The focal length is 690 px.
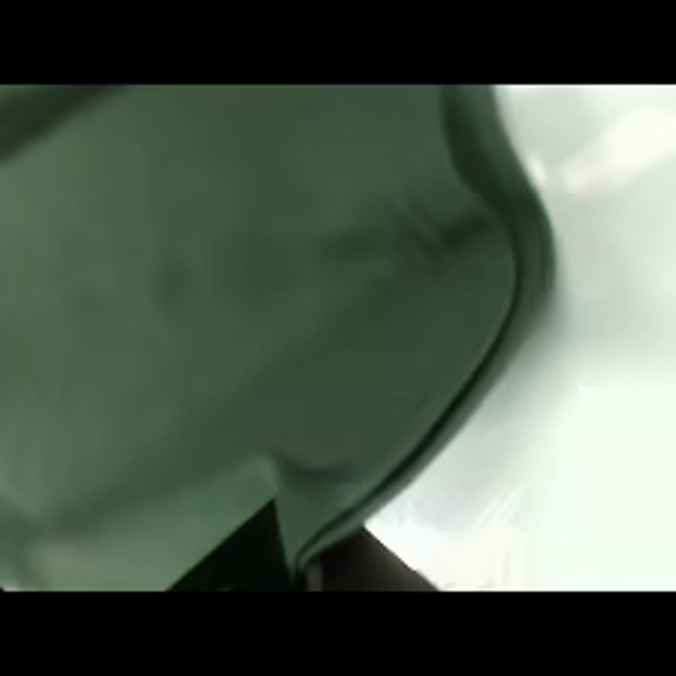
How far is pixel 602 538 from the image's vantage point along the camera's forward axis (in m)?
0.192

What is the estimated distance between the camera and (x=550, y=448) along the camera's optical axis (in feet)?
0.624

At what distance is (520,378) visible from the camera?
0.615 ft

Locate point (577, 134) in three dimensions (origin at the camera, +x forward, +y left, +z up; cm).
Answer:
(15.3, -6.3, 5.3)

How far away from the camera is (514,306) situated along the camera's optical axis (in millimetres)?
181

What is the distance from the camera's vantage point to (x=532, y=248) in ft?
0.564

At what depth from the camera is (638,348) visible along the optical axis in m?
0.164

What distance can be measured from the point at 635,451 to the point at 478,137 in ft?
0.288

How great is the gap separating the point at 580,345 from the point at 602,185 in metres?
0.040

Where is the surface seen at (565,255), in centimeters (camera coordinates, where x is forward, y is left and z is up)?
(16.6, -6.5, 2.9)

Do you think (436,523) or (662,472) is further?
(436,523)

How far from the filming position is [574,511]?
0.635ft

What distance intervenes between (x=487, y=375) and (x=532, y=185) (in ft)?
0.176

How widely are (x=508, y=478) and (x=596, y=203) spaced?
0.273 feet

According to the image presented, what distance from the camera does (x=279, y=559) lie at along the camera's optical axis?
0.148 meters

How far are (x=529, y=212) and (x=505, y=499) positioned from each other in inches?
3.37

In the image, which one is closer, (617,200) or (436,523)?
(617,200)

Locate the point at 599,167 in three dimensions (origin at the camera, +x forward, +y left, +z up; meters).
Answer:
(0.153, -0.067, 0.046)

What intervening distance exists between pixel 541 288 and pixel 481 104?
0.154 ft

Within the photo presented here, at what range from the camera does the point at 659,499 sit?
17.7 centimetres
